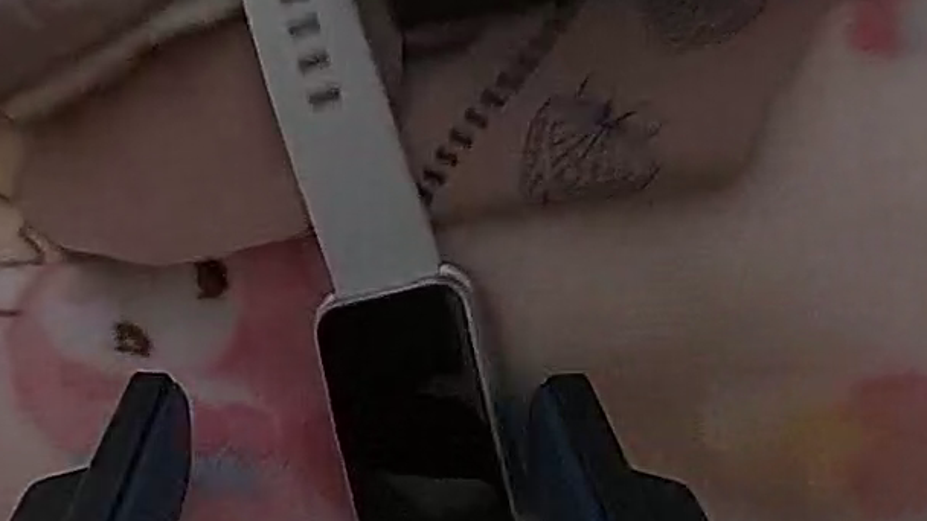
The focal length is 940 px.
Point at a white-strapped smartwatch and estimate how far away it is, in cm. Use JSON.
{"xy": [398, 337], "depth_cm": 11.1}
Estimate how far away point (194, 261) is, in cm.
12.5
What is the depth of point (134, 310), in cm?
12.7
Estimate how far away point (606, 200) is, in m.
0.111
